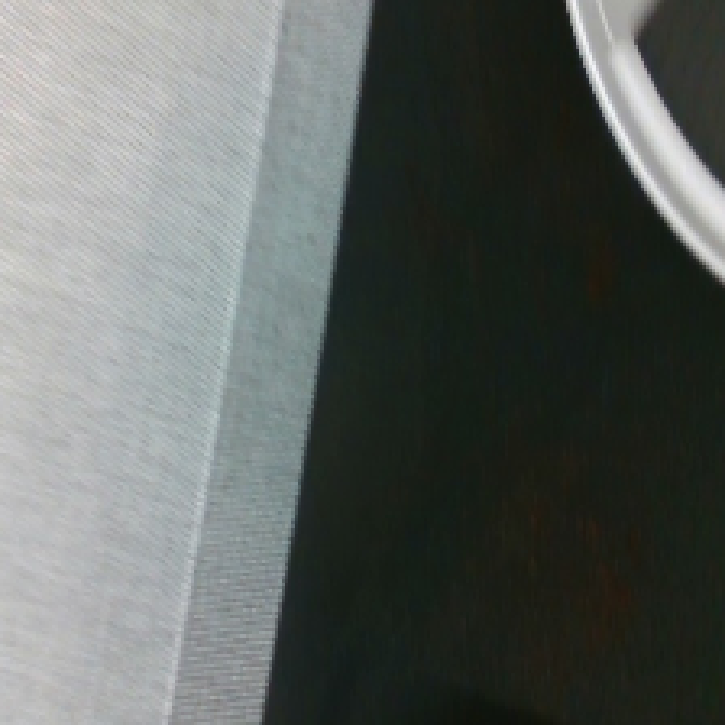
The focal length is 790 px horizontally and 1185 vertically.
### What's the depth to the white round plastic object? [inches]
14.2 in

